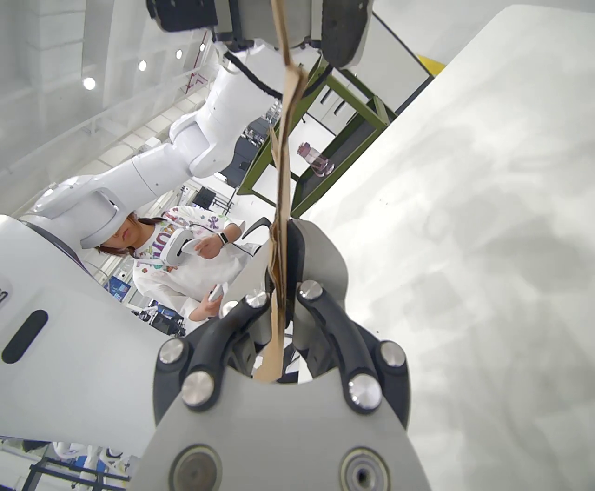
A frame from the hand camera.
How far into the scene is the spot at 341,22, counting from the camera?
roughly 11.8 cm

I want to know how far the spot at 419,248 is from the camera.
roughly 29.2 cm

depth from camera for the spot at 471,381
roughly 18.0 cm

